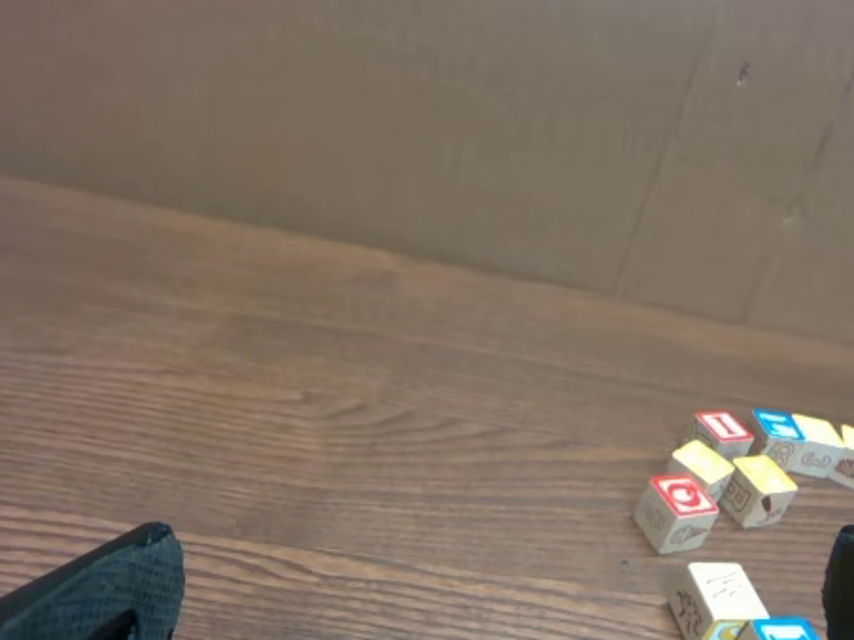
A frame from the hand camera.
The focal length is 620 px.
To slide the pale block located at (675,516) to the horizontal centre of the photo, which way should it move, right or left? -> left
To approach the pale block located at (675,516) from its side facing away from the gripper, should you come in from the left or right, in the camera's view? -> right
